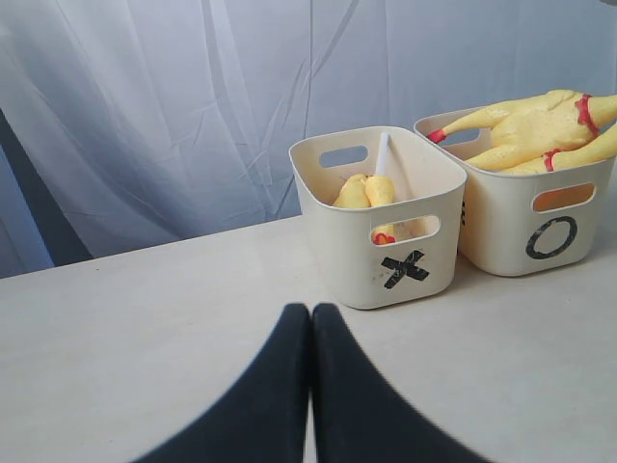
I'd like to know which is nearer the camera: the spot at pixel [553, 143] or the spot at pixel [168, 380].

the spot at pixel [168, 380]

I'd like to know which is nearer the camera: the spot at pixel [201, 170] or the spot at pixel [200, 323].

the spot at pixel [200, 323]

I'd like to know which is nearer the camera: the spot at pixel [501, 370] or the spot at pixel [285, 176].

the spot at pixel [501, 370]

